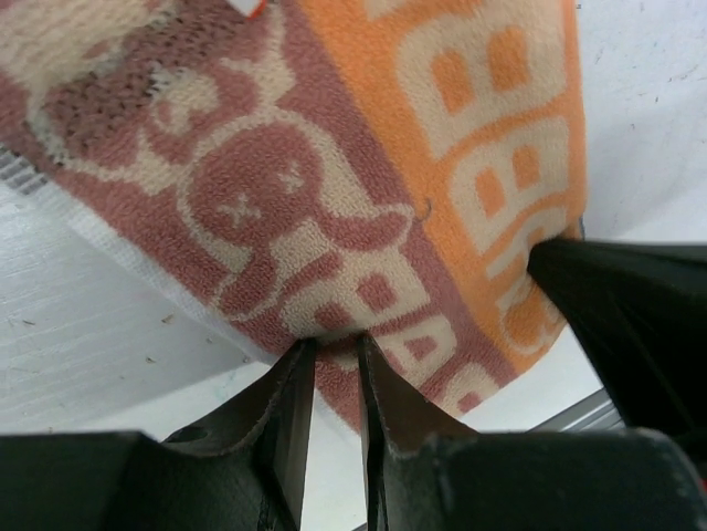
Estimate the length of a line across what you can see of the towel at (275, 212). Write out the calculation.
Physical size ≈ 16.7 cm
Opposite edges: (54, 212), (581, 212)
Size in pixels = 581 − 54 = 527 px
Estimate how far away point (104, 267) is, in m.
0.111
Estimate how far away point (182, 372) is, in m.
0.139
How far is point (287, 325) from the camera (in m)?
0.132
